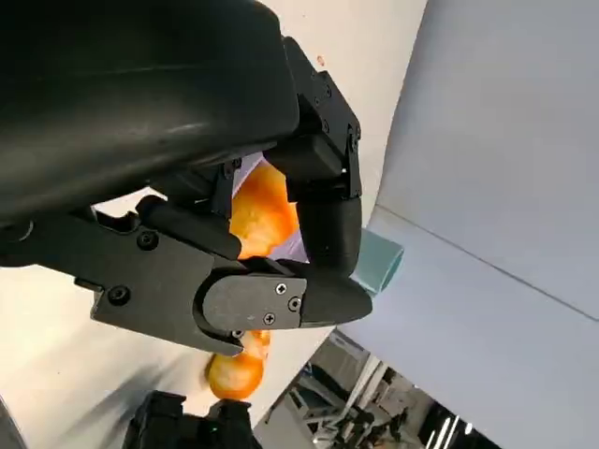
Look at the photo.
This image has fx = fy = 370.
Okay, the spot at (17, 289) versus the spot at (330, 435): which one's closer to the camera? Answer: The spot at (17, 289).
How far is the spot at (437, 135) from me, looking through this camera? A rough figure will do. Answer: 513 mm.
Check whether the distance from the camera to the spot at (293, 22) is below 600 mm. True or false? Answer: True.
Let me know the depth of the spot at (538, 403). A rough figure will do. Answer: 599 mm.
